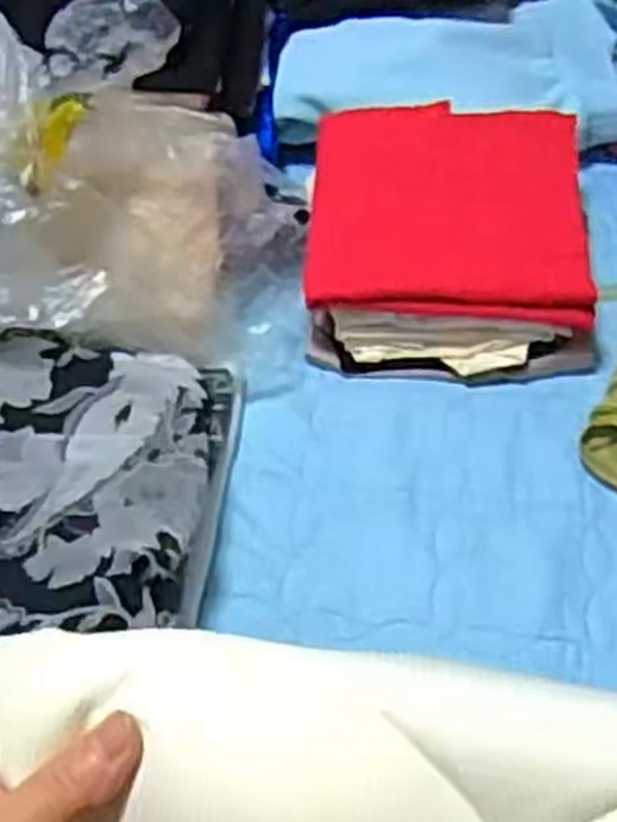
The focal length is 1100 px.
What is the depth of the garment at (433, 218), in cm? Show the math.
Opposite edges: (308, 218), (586, 218)
Actual span ≈ 19.7 cm
Apparent span = 586 − 308 = 278 px
Distance from the camera = focal length × actual span / apparent span = 1100 × 19.7 / 278 = 77.9 cm
